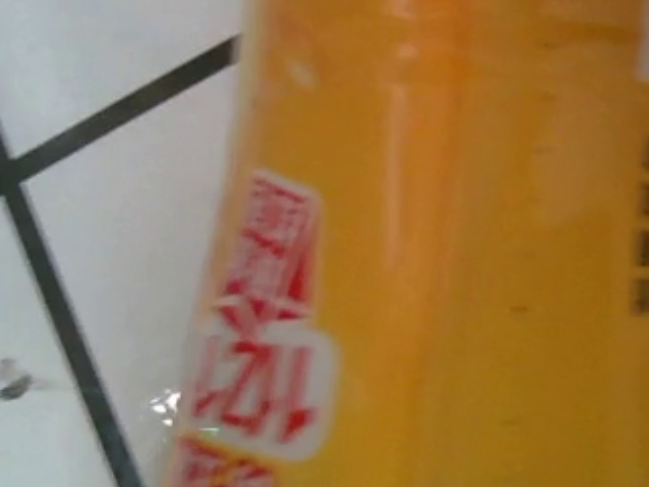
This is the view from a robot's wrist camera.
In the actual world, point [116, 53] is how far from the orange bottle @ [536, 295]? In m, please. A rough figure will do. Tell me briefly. approx 0.09 meters
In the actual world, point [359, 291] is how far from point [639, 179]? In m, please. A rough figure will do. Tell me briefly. approx 0.02 meters
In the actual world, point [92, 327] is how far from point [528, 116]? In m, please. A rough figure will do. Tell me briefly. approx 0.09 meters
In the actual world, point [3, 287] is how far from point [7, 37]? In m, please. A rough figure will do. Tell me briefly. approx 0.04 meters
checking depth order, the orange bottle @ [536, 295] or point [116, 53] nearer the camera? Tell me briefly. The orange bottle @ [536, 295] is closer to the camera.
